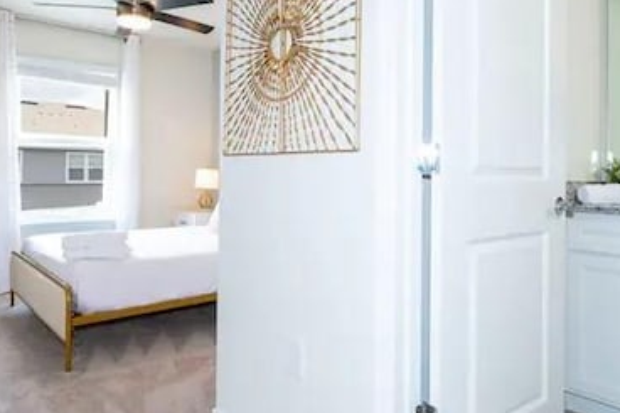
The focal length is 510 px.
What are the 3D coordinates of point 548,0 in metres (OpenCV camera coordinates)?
(0.87, -0.76, 1.85)

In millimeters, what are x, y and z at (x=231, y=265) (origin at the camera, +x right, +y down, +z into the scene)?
(-328, 239, 2134)

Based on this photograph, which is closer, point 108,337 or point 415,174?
point 415,174

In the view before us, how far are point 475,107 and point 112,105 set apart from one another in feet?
14.8

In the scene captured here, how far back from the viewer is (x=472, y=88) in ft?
5.17

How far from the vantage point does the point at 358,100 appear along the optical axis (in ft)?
5.14

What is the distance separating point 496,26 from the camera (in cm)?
164

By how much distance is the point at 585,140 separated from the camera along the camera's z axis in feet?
8.71

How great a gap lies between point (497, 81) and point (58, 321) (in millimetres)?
2591

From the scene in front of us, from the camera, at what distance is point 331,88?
1.66m

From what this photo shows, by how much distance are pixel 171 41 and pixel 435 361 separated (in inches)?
193

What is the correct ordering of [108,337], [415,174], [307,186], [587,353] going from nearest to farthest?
[415,174], [307,186], [587,353], [108,337]

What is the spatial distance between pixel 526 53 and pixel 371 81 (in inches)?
25.0

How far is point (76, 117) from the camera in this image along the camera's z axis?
498 centimetres

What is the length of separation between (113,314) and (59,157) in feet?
8.66

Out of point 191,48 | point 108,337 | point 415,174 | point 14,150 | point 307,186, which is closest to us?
point 415,174

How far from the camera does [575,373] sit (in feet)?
7.99

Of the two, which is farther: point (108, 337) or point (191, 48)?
point (191, 48)

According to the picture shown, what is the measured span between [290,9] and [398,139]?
2.30 ft

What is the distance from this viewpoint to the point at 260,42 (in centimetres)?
195

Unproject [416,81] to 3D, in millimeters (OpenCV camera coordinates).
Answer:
(308, -364, 1467)

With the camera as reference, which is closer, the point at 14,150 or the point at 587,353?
the point at 587,353

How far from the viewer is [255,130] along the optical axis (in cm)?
199
